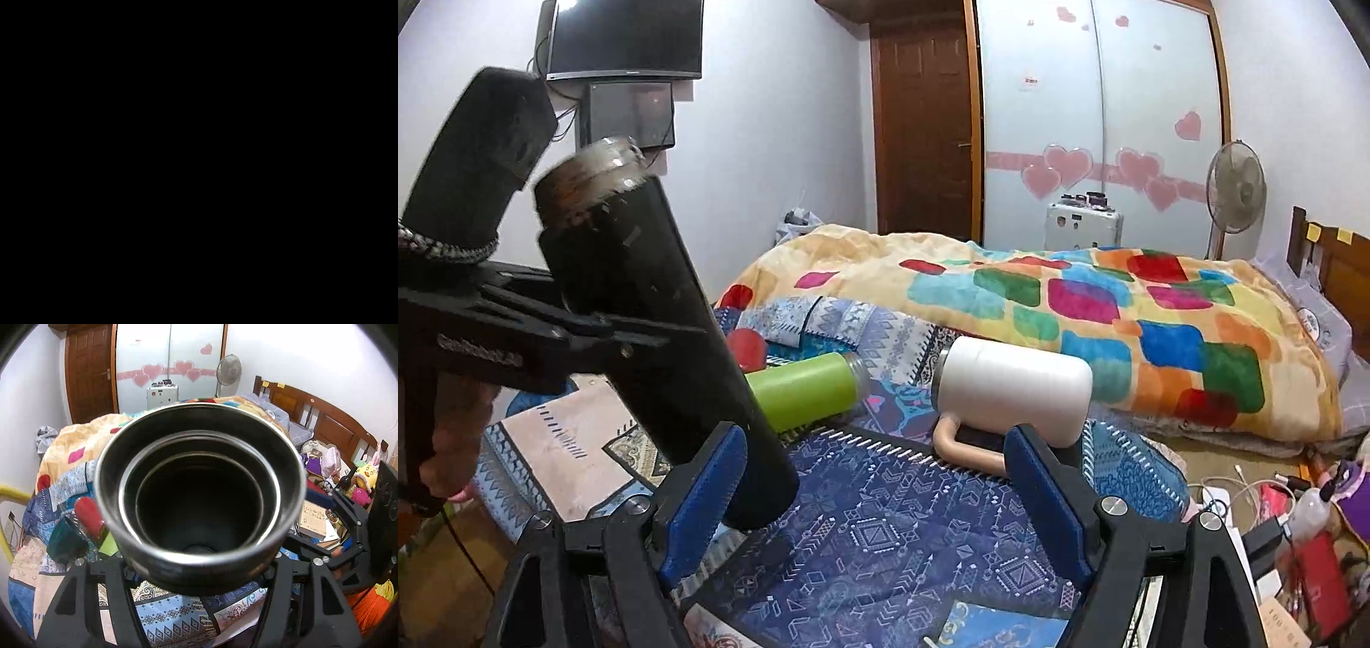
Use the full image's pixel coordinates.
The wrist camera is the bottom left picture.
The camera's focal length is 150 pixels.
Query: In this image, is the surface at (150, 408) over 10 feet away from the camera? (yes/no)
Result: no
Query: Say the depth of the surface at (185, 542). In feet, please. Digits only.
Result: 0.4
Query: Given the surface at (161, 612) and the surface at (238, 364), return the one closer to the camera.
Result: surface at (161, 612)
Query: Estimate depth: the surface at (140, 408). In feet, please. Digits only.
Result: 5.9
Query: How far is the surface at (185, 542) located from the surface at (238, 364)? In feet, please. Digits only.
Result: 6.6
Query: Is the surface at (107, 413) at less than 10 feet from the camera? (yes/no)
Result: yes
